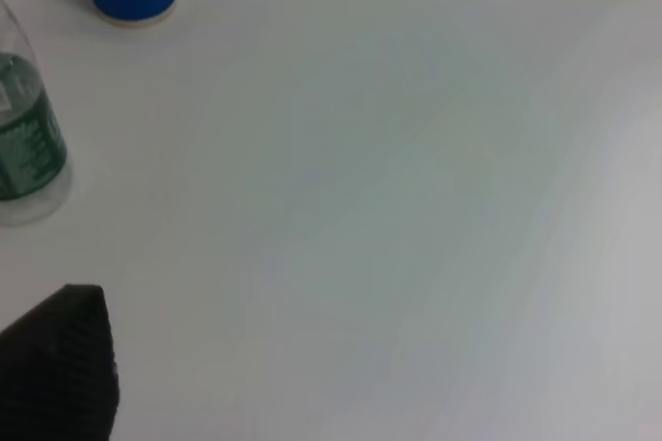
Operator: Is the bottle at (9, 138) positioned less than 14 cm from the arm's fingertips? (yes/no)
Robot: No.
